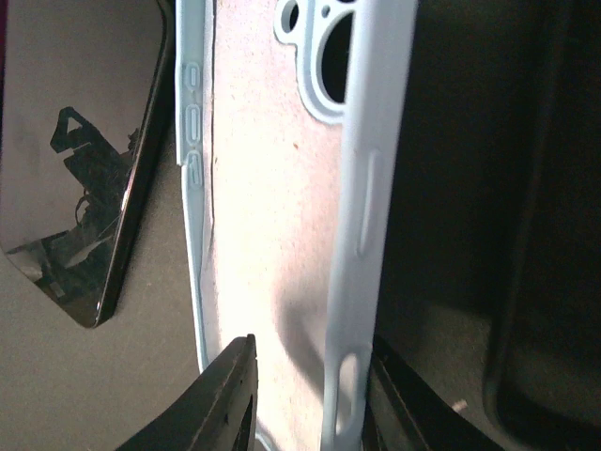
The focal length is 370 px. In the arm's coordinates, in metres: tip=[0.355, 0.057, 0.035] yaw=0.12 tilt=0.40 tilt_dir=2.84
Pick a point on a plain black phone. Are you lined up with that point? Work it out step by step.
Plain black phone: pixel (88, 98)
Going straight down, the gripper lands at: (307, 354)
Gap right in the picture ≈ -0.092 m
Gap up in the picture ≈ 0.067 m
Picture right, in the arm's axes = (cos(yaw), sin(yaw)) = (cos(0.12), sin(0.12)) = (0.993, 0.120)
Picture up, in the arm's axes = (-sin(yaw), cos(yaw)) = (-0.120, 0.993)
Move = gap right × picture right + gap up × picture up = -0.092 × (0.993, 0.120) + 0.067 × (-0.120, 0.993) = (-0.099, 0.055) m
Goal = tip + move = (0.355, 0.057) + (-0.099, 0.055) = (0.256, 0.112) m
Distance to move = √((-0.099)² + 0.055²) = 0.113 m
Lined up (within 0.02 m)? 0.113 ≥ 0.02, so no
